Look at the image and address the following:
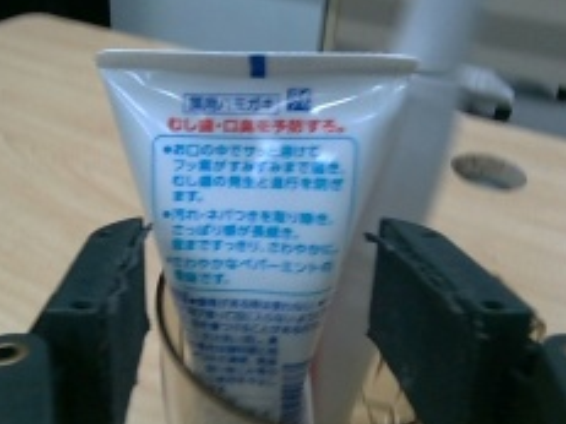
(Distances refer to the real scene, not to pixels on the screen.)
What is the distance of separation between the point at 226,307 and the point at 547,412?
61 millimetres

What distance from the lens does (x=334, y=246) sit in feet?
0.35

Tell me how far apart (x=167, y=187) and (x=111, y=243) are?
0.063ft

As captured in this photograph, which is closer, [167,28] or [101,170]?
[101,170]

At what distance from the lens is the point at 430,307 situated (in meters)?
0.08

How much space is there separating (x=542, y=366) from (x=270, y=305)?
0.05 meters

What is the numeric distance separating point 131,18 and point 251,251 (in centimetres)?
161.4

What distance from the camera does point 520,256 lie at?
0.32m

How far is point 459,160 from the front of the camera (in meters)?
0.40

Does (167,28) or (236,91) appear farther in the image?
(167,28)

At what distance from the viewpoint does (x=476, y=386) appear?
0.07m

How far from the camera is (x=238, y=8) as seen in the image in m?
1.43

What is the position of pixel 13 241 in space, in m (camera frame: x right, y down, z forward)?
(-0.153, 0.017, 0.285)

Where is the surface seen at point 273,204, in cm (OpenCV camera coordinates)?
(-0.2, -0.1, 10.1)

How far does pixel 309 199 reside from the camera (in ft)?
0.33

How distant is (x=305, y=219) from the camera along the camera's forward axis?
10.2 cm

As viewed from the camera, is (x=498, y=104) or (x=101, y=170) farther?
(x=498, y=104)
